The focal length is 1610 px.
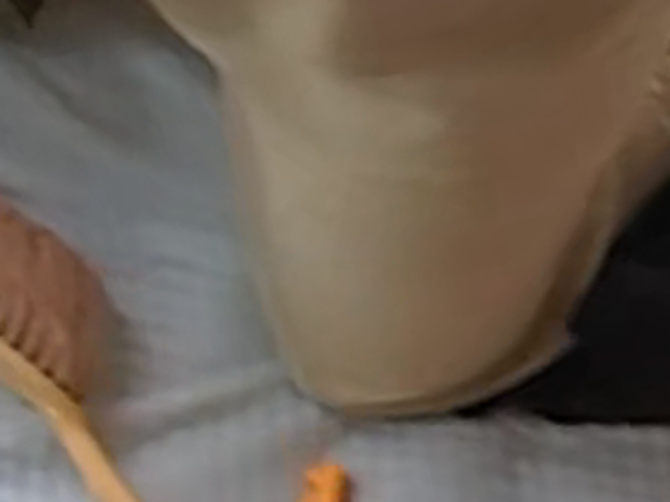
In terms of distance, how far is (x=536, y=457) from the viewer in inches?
32.51

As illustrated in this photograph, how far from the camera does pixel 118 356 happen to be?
32.16 inches

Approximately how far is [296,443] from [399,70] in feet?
0.999

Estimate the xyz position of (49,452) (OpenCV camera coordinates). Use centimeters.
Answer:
(-14.1, 10.0, 78.7)

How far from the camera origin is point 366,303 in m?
0.705

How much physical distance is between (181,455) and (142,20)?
0.237 m

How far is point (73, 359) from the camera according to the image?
0.772 m

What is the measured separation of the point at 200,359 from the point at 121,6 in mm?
199

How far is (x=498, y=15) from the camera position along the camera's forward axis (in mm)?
526

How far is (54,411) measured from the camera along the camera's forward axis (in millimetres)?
766

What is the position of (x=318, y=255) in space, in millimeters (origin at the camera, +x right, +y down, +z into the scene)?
(-8, 2, 714)

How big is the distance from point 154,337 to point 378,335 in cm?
15.5

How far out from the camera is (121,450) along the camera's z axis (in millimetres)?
798

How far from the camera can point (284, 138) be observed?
666 mm

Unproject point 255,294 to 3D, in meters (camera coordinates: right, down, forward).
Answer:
(-0.042, 0.023, 0.839)

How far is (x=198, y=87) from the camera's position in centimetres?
85.7
